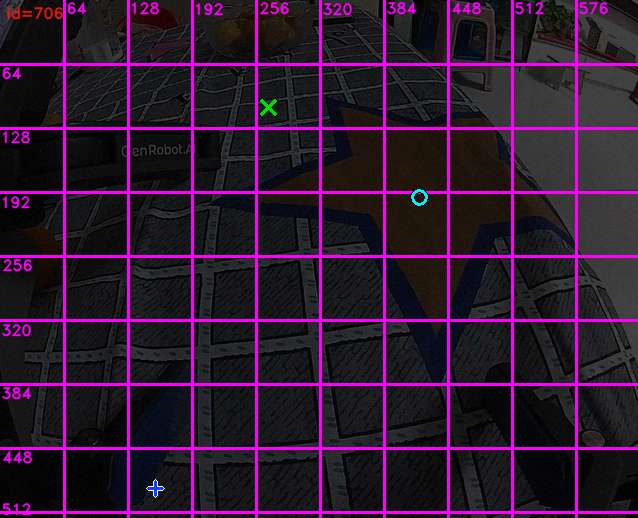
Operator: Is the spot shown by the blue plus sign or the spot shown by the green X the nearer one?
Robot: The spot shown by the blue plus sign.
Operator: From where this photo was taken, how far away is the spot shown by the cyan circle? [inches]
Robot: ~6.4 in.
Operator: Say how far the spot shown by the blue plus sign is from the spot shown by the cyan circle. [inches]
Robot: ~6.6 in.
